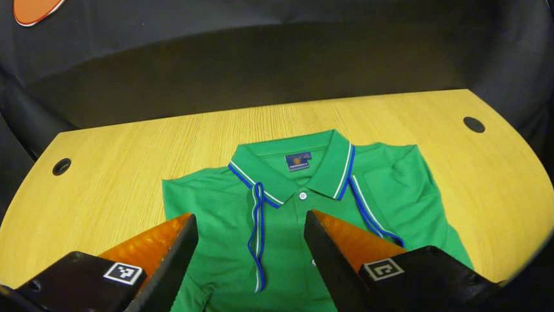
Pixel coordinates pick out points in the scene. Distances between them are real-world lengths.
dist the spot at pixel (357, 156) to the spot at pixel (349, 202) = 8.5 cm
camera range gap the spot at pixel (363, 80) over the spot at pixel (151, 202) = 8.7 cm
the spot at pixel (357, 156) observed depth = 29.1 cm
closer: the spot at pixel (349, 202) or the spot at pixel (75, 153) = The spot at pixel (349, 202)
